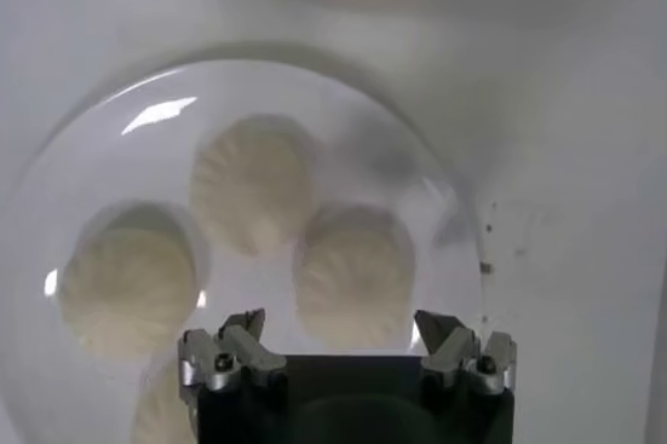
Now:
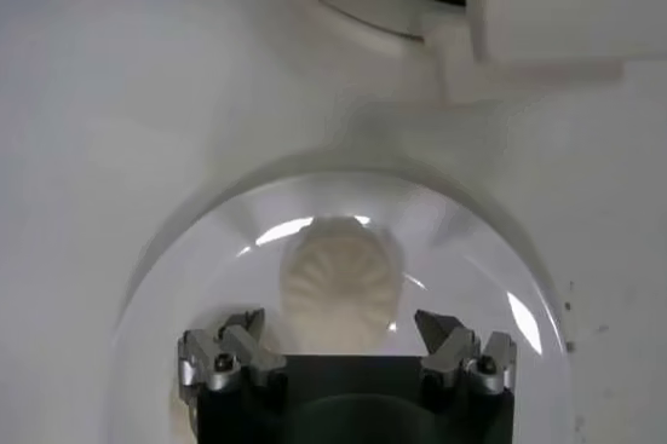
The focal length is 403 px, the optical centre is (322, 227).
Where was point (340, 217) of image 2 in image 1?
[260, 114]
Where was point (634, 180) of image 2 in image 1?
[564, 106]
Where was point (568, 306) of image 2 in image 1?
[489, 228]
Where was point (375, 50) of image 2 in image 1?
out of view
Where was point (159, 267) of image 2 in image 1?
[58, 149]
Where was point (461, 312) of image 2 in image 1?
[381, 224]
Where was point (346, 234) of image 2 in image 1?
[266, 133]
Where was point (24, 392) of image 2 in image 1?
out of view
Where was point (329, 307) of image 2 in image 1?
[245, 210]
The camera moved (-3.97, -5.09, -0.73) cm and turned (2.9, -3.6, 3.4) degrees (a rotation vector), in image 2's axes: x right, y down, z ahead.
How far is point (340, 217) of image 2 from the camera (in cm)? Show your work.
In image 1: (260, 114)
Lens distortion: small
Without the rotation = (260, 114) rotated by (-2.9, 3.6, -3.4) degrees = (280, 140)
Parallax in y = 140 - 217 = -77 px
Pixels from centre = 140 - 227 = -87 px
Depth = (focal length × move down - pixels from centre × move ahead) / parallax = (403 × (-5.09) - (-87) × (-0.73)) / (-77) = (-2051.27 - 63.51) / (-77) = -2114.78 / (-77) = 27.5 cm
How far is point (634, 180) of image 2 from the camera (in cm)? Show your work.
In image 1: (564, 106)
Lens distortion: small
Without the rotation = (564, 106) rotated by (-2.9, 3.6, -3.4) degrees = (588, 108)
Parallax in y = 108 - 180 = -72 px
Pixels from centre = 108 - 227 = -119 px
Depth = (focal length × move down - pixels from centre × move ahead) / parallax = (403 × (-5.09) - (-119) × (-0.73)) / (-72) = (-2051.27 - 86.87) / (-72) = -2138.14 / (-72) = 29.7 cm
